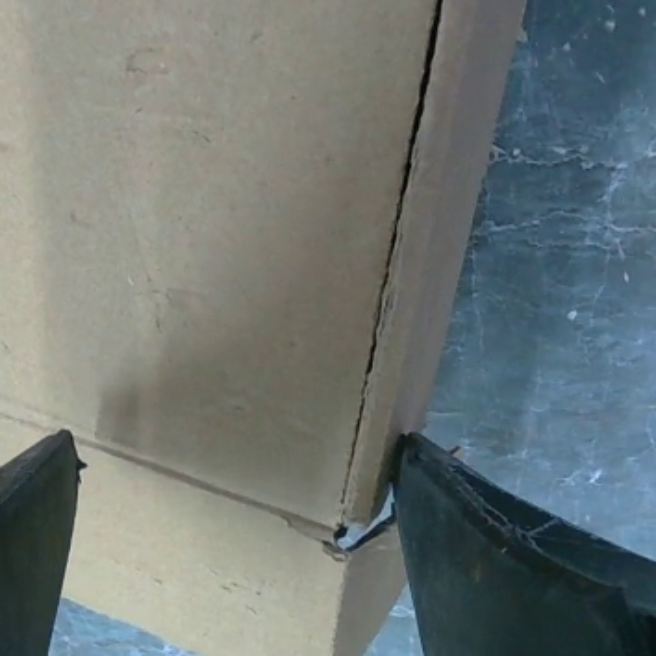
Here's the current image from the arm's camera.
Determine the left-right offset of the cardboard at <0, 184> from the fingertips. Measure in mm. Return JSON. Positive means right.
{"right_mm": -47}
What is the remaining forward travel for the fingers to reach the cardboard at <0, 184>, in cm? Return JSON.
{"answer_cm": 4.3}
